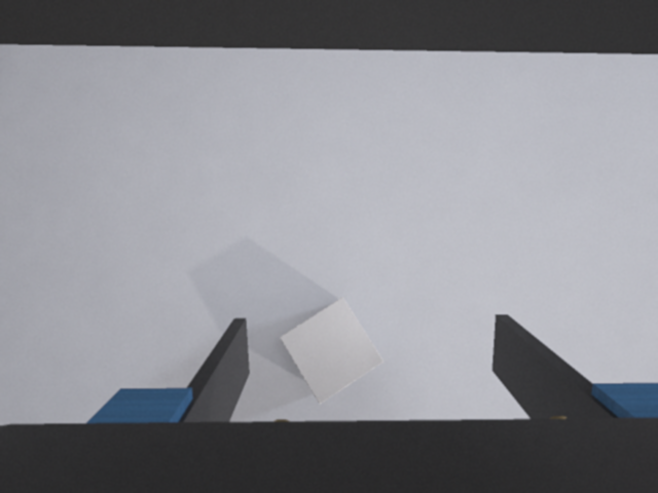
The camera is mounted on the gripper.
Question: Under 7 inches from the camera, point x=590, y=278?
Answer: no

Question: what depth is point x=180, y=54 at
Tell me briefly.
Answer: Point x=180, y=54 appears at a camera distance of 11.9 inches.

Question: What is the direct line distance between point x=602, y=204 and point x=177, y=42? Tell me briefly.
Answer: The actual distance between point x=602, y=204 and point x=177, y=42 is close to 51.3 inches.

Question: How far does the camera sit from point x=479, y=39? Tell me briefly.
Answer: From the lens, point x=479, y=39 is about 47.3 inches away.

